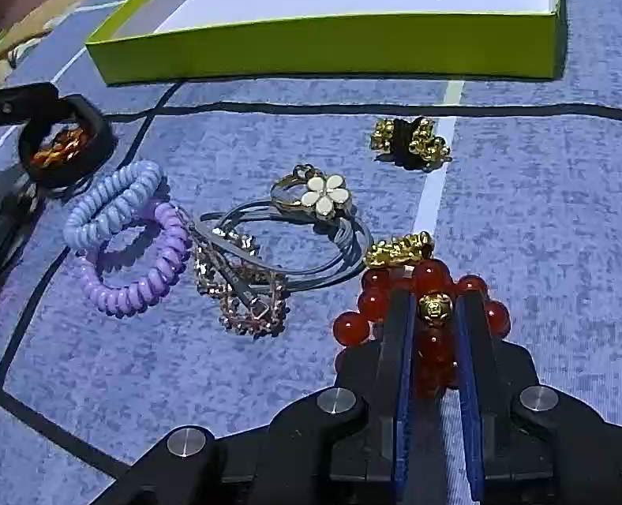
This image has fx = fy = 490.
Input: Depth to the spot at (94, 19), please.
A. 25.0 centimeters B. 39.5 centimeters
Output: B
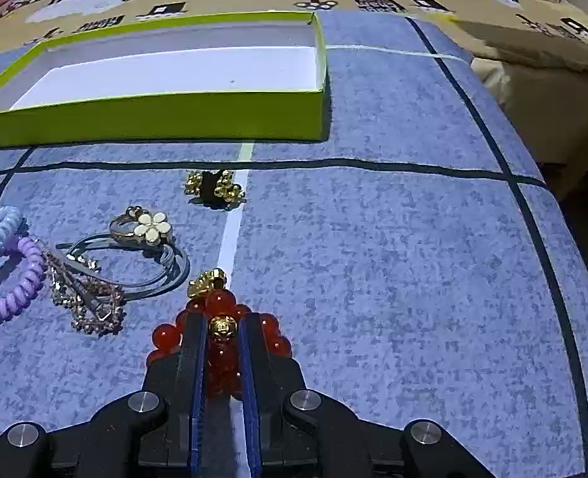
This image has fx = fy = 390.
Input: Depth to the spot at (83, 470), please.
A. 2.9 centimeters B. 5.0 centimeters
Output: B
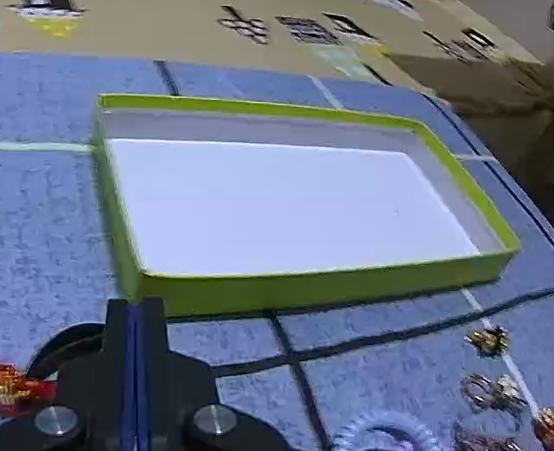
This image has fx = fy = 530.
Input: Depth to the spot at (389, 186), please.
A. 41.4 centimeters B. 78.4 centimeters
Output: A
